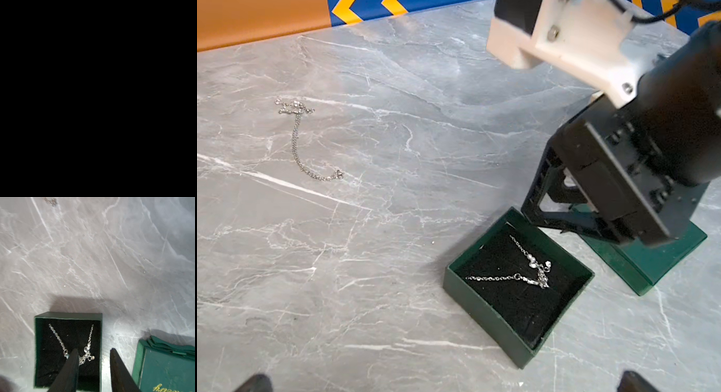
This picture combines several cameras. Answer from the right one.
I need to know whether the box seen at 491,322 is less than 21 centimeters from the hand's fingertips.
Yes.
